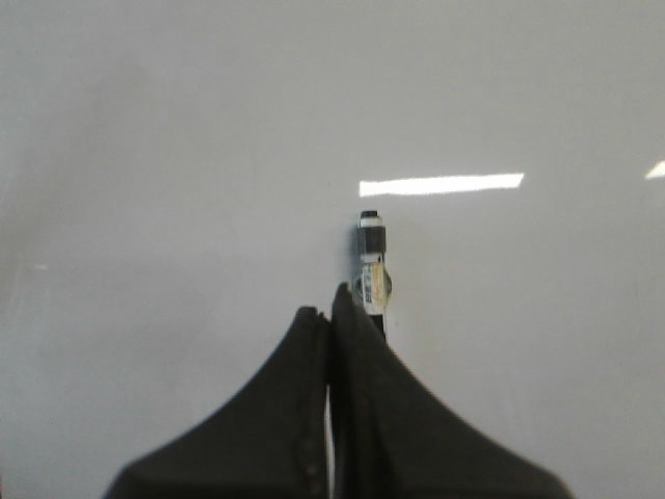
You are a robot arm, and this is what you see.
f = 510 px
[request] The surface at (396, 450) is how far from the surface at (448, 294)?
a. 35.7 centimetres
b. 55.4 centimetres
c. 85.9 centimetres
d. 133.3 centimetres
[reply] a
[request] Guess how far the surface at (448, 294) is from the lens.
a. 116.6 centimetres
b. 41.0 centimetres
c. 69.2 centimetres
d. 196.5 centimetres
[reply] b
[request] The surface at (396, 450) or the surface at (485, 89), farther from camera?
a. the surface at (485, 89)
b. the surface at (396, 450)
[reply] a
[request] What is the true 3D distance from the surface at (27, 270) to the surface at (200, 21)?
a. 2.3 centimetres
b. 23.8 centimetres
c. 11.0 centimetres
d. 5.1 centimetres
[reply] b
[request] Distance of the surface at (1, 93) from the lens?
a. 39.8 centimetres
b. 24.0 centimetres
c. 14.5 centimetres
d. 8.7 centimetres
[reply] a
